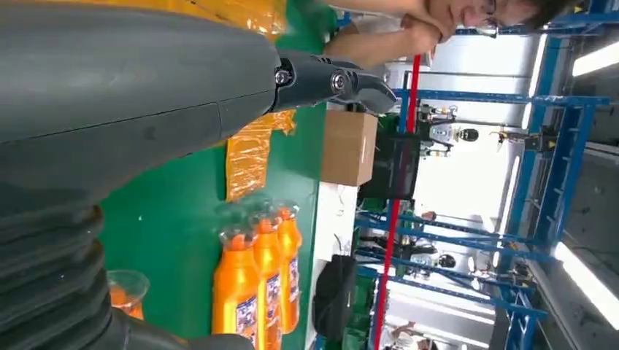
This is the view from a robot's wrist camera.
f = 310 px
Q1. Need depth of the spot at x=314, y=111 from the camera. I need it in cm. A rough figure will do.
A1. 79 centimeters.

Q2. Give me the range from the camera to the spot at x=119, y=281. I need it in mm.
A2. 305 millimeters.

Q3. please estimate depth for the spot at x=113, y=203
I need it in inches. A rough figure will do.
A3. 12 inches.

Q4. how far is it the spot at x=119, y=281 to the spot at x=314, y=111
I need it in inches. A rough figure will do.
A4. 23 inches.

